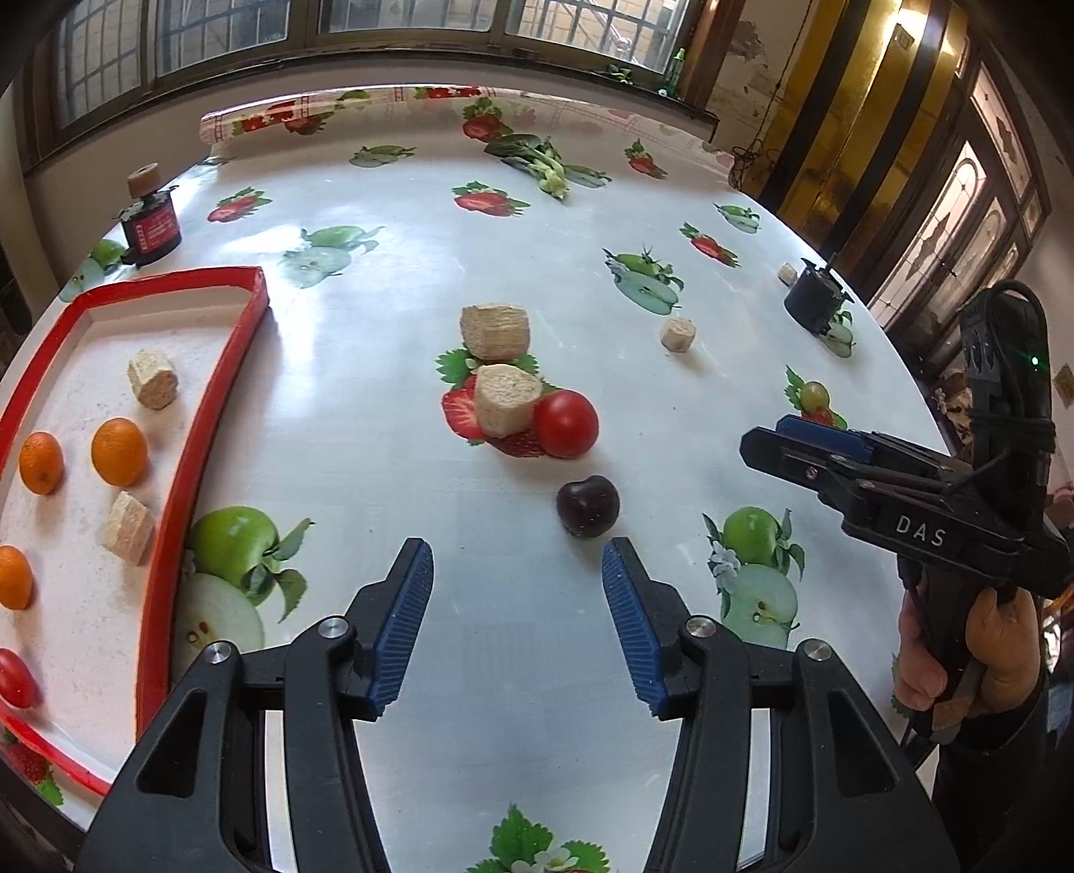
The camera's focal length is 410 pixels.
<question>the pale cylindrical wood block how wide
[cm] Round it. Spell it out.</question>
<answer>three centimetres</answer>
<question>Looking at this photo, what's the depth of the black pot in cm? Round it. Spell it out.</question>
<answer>thirty-four centimetres</answer>
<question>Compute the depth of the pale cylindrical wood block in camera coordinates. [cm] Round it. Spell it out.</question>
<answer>nineteen centimetres</answer>
